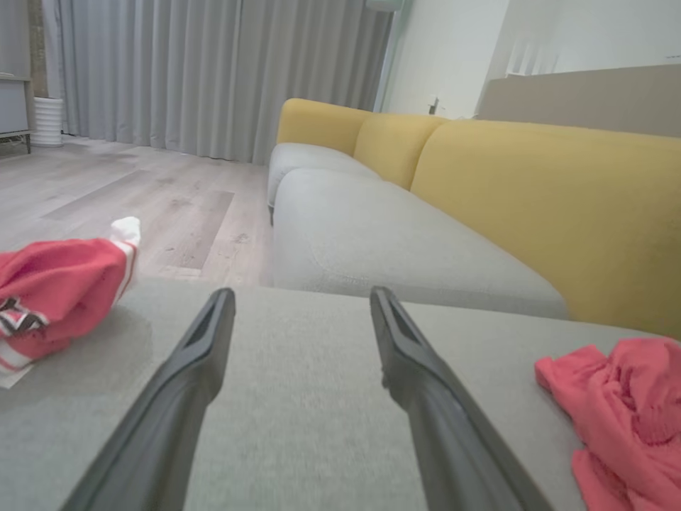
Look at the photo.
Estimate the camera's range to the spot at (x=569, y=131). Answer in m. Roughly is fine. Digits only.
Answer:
1.0
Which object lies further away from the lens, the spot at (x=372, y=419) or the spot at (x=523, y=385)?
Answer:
spot at (x=523, y=385)
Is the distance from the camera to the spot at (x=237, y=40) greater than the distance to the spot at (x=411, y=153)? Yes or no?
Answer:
Yes.
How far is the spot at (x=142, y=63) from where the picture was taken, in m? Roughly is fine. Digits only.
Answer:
3.1
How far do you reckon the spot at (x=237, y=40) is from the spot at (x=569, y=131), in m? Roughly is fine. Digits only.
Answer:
3.1
